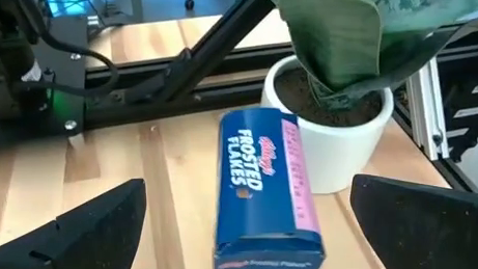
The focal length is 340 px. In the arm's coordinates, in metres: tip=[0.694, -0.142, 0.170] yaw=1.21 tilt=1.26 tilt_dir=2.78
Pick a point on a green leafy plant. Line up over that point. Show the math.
Green leafy plant: at (368, 7)
Spot straight below the gripper: (244, 235)
Offset right in the image ≈ 0.058 m
Offset up in the image ≈ 0.076 m
Image right, in the arm's axes = (cos(yaw), sin(yaw)) = (cos(1.21), sin(1.21)) = (0.353, 0.936)
Image up, in the arm's axes = (-sin(yaw), cos(yaw)) = (-0.936, 0.353)
Move = offset right · image right + offset up · image up = 0.058 · (0.353, 0.936) + 0.076 · (-0.936, 0.353) = (-0.051, 0.081) m
New position = tip + move = (0.694, -0.142) + (-0.051, 0.081) = (0.643, -0.061) m
Length of the move = √((-0.051)² + 0.081²) = 0.096 m
Lined up before the move (within 0.02 m)? 0.096 ≥ 0.02, so no
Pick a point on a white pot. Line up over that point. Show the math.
White pot: at (339, 127)
Spot straight below the gripper: (244, 235)
Offset right in the image ≈ 0.082 m
Offset up in the image ≈ 0.130 m
Image right, in the arm's axes = (cos(yaw), sin(yaw)) = (cos(1.21), sin(1.21)) = (0.353, 0.936)
Image up, in the arm's axes = (-sin(yaw), cos(yaw)) = (-0.936, 0.353)
Move = offset right · image right + offset up · image up = 0.082 · (0.353, 0.936) + 0.130 · (-0.936, 0.353) = (-0.093, 0.123) m
New position = tip + move = (0.694, -0.142) + (-0.093, 0.123) = (0.601, -0.019) m
Length of the move = √((-0.093)² + 0.123²) = 0.154 m
Lined up before the move (within 0.02 m)? 0.154 ≥ 0.02, so no
